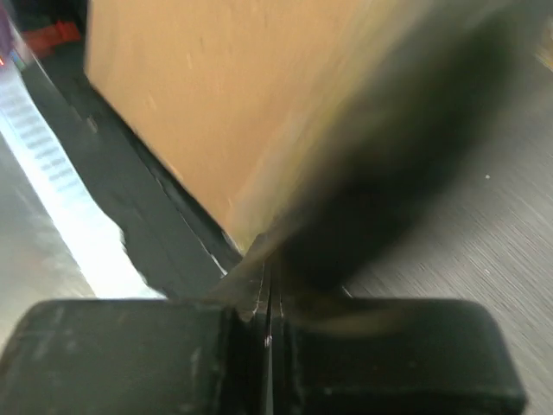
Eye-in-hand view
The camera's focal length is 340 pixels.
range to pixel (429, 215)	28.2 cm
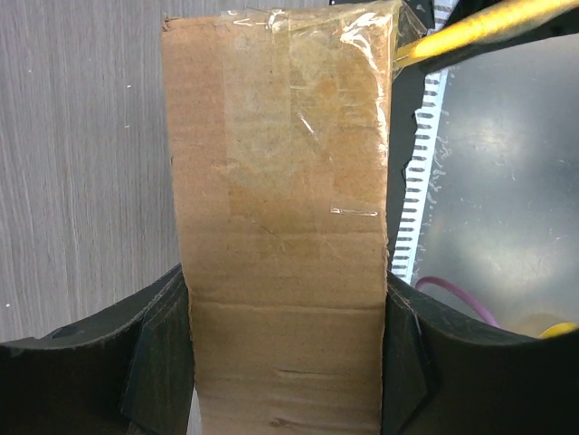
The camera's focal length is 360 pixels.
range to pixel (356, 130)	9.5 cm
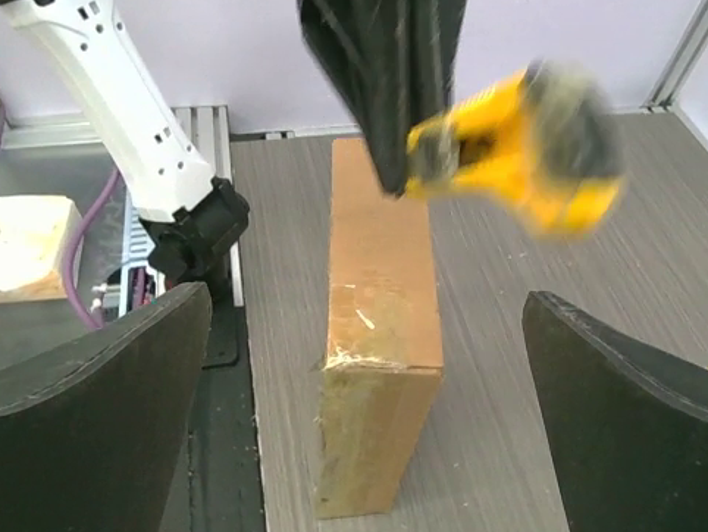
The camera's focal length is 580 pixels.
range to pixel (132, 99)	43.9 cm
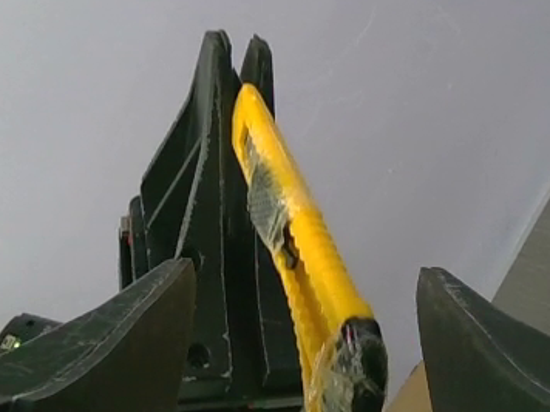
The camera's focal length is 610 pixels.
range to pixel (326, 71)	70.7 cm
